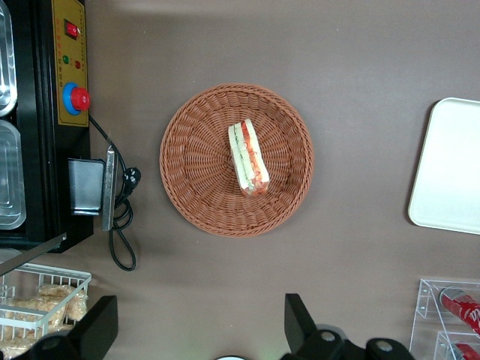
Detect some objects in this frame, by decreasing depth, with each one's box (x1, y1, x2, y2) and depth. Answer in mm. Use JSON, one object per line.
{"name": "clear plastic container", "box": [410, 279, 480, 360], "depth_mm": 643}
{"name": "plastic bread bag", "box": [38, 284, 88, 321], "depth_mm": 602}
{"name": "white tray", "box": [409, 98, 480, 234], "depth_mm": 597}
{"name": "brown wicker basket", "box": [160, 84, 314, 237], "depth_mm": 591}
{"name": "red soda can", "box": [440, 286, 480, 334], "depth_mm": 582}
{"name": "plastic bread bag", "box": [5, 296, 66, 327], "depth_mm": 573}
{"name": "clear plastic container", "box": [0, 120, 26, 230], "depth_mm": 508}
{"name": "wrapped sandwich", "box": [228, 118, 269, 196], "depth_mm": 483}
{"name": "white wire basket", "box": [0, 263, 92, 340], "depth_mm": 480}
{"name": "black toaster oven", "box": [0, 0, 93, 252], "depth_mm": 465}

